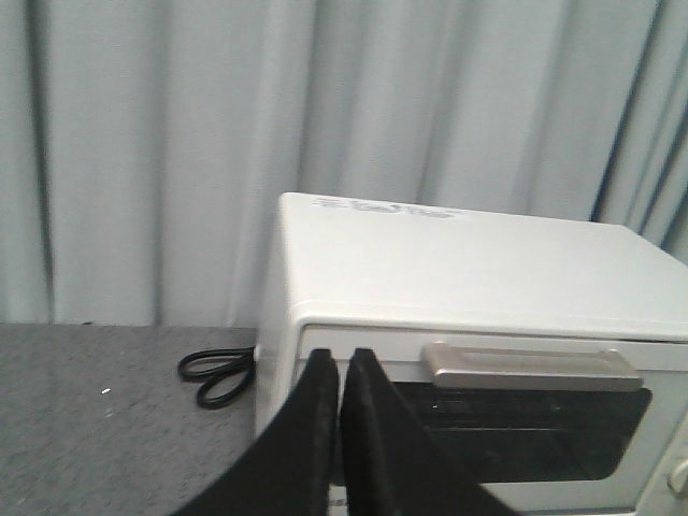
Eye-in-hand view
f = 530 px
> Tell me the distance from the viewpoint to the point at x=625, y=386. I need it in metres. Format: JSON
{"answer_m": 0.324}
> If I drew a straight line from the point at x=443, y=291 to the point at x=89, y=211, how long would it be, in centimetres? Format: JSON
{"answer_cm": 37.4}
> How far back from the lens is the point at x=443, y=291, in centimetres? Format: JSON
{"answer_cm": 35.1}
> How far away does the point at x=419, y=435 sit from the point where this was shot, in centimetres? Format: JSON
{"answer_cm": 7.8}
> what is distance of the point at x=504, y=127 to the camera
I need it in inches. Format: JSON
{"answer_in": 22.8}
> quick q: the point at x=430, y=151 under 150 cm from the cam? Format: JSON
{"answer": true}
